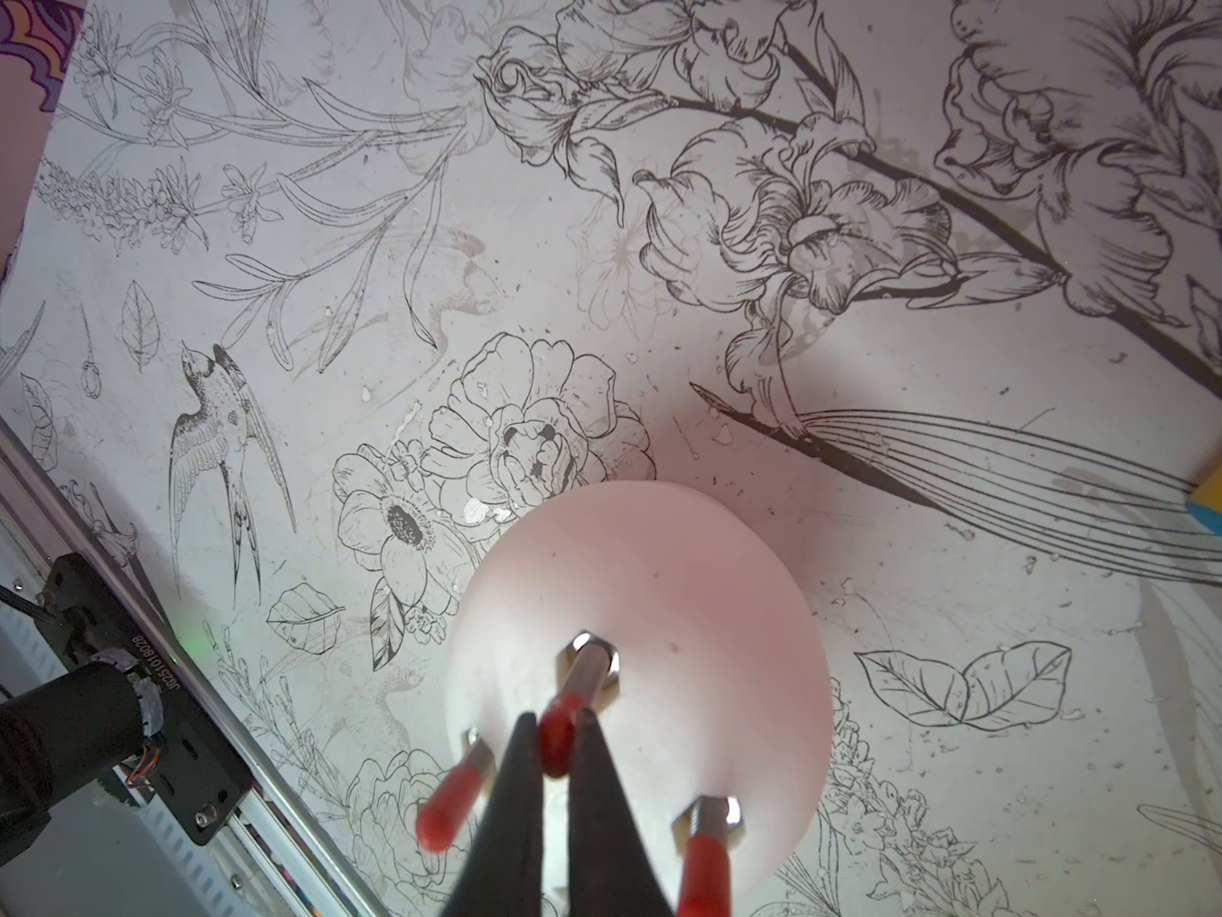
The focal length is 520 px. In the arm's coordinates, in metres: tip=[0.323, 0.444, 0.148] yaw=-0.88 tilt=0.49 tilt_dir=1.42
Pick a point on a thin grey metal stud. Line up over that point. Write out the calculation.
Thin grey metal stud: at (588, 672)
Spot straight below the gripper: (555, 743)
Gap right in the image ~ 0.001 m
Gap up in the image ~ 0.003 m
Image right, in the arm's axes = (cos(yaw), sin(yaw)) = (cos(-0.88), sin(-0.88)) = (0.637, -0.771)
Image up, in the arm's axes = (-sin(yaw), cos(yaw)) = (0.771, 0.637)
Move = gap right * image right + gap up * image up = 0.001 * (0.637, -0.771) + 0.003 * (0.771, 0.637) = (0.003, 0.001) m
New position = tip + move = (0.323, 0.444) + (0.003, 0.001) = (0.326, 0.445) m
Length of the move = sqrt(0.003**2 + 0.001**2) = 0.003 m
Lined up before moving (within 0.02 m)? 0.003 < 0.02, so yes
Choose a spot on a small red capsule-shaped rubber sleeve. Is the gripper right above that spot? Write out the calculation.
Small red capsule-shaped rubber sleeve: at (554, 718)
Spot straight below the gripper: (555, 743)
Gap right in the image ~ 0.000 m
Gap up in the image ~ 0.004 m
Image right, in the arm's axes = (cos(yaw), sin(yaw)) = (cos(-0.88), sin(-0.88)) = (0.637, -0.771)
Image up, in the arm's axes = (-sin(yaw), cos(yaw)) = (0.771, 0.637)
Move = gap right * image right + gap up * image up = 0.000 * (0.637, -0.771) + 0.004 * (0.771, 0.637) = (0.003, 0.003) m
New position = tip + move = (0.323, 0.444) + (0.003, 0.003) = (0.326, 0.447) m
Length of the move = sqrt(0.003**2 + 0.003**2) = 0.004 m
Lined up (within 0.02 m)? 0.004 < 0.02, so yes
